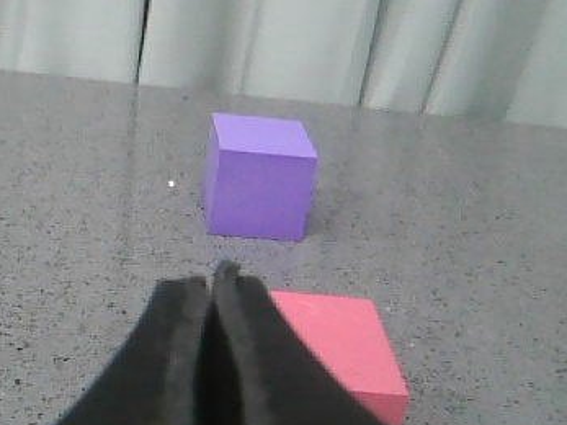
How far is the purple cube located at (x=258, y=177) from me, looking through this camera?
19.4 in
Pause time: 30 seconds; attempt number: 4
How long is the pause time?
The pause time is 30 seconds.
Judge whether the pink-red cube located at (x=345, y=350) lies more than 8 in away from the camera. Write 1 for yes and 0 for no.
1
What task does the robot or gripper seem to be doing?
It seems to be moving in to pick up or arrange coloured blocks.
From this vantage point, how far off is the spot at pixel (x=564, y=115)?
31.2 in
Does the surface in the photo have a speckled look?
Yes, it is speckled.
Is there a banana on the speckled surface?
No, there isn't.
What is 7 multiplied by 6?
7 multiplied by 6 is 42.
